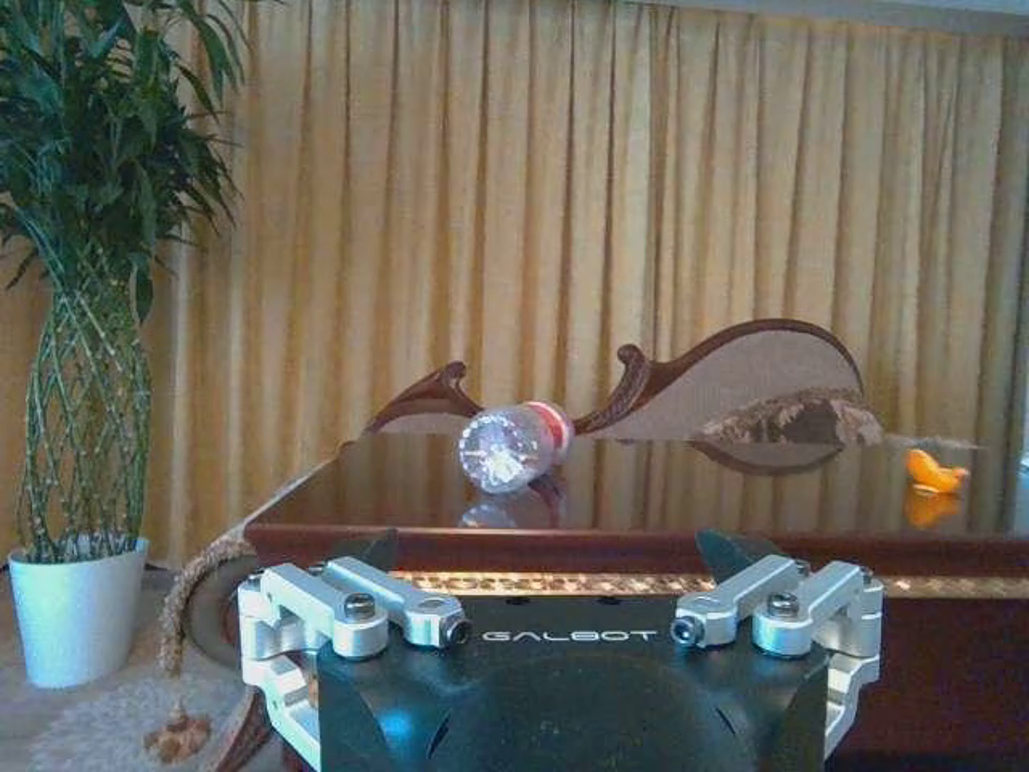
Estimate the bottle's real width, not how big it looks in the image.
1: 30.0 cm
2: 13.8 cm
3: 6.3 cm
4: 2.9 cm
Answer: 3
I'd like to know the distance between the bottle and the orange scrap.
1: 37.8 cm
2: 26.9 cm
Answer: 1
What's the depth of the bottle in this frame?
1: 25.1 cm
2: 47.2 cm
3: 88.8 cm
4: 13.4 cm
Answer: 2
